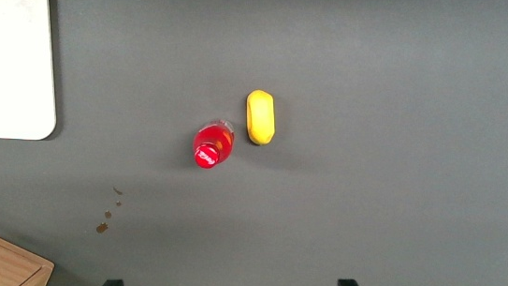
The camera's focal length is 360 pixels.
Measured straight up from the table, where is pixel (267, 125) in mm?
44 millimeters

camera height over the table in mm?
588 millimeters

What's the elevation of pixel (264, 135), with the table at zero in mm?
42 millimeters

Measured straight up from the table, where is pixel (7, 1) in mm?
0 millimeters

